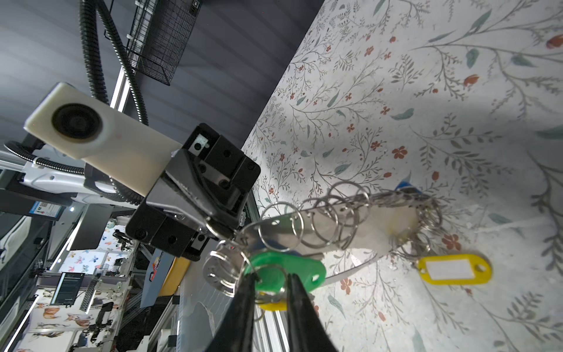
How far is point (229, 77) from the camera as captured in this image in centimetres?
62.9

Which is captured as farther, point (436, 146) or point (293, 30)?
point (293, 30)

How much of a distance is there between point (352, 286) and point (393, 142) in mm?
179

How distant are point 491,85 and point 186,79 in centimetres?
64.8

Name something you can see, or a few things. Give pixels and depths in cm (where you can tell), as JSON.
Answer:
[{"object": "keyring", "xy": [335, 225]}, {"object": "green-tagged keys", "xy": [301, 267], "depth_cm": 12.0}]

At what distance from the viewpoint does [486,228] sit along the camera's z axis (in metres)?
0.168

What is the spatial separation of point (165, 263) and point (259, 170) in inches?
28.13

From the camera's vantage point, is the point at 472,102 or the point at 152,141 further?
the point at 472,102

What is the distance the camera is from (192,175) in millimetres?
122

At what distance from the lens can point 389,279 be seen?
8.40 inches

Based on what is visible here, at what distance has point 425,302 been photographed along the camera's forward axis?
18.5cm

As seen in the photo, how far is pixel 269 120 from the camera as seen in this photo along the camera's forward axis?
585mm

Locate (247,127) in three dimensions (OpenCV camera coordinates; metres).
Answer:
(-0.087, -0.151, 0.731)

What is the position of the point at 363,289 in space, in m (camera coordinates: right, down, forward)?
(0.108, 0.130, 0.232)

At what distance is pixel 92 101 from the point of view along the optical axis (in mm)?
116

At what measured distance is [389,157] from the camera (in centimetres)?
25.6

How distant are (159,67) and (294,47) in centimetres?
41.2

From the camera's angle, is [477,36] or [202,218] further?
[477,36]
